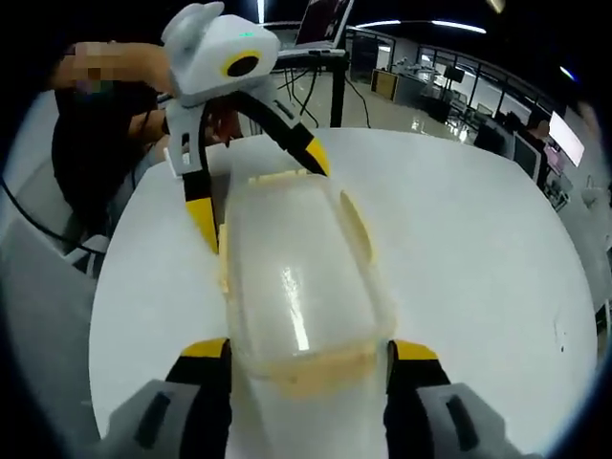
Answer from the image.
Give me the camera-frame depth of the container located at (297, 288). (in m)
The container located at (297, 288) sits about 0.146 meters away.
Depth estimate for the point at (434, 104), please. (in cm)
284.9 centimeters.
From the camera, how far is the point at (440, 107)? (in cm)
276.2 centimeters or so.
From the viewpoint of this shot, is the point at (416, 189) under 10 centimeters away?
No.
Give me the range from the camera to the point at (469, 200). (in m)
The point at (469, 200) sits about 0.219 meters away.
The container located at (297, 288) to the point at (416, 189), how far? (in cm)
It's about 19.1 centimeters.
